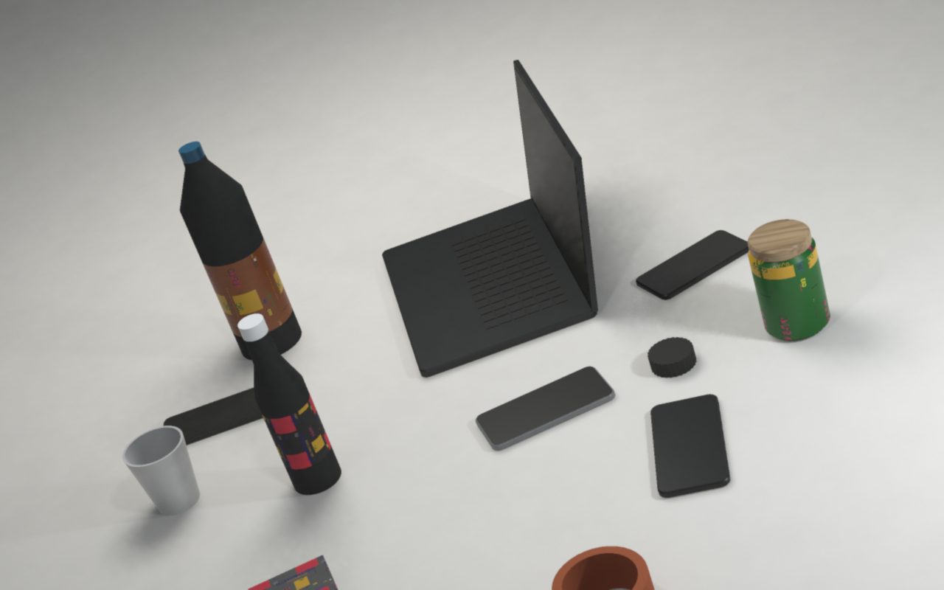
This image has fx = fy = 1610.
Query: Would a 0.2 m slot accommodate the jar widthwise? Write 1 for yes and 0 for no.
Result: 1
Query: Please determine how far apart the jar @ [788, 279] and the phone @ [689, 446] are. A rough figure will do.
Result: 0.2 m
